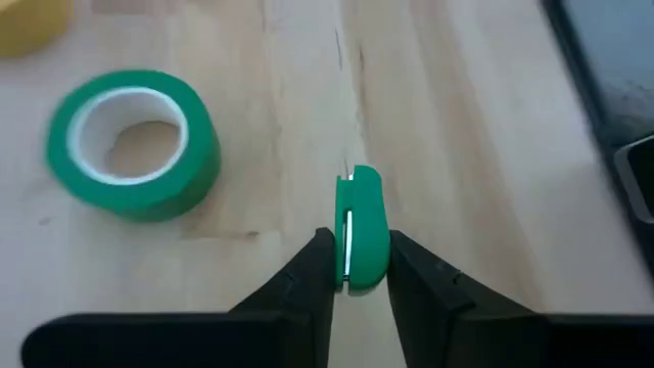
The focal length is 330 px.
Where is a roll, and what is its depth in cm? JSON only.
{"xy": [130, 97], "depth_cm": 13.3}
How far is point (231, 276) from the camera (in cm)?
13.7
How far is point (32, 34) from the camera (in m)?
0.149
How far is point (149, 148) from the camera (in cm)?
14.7
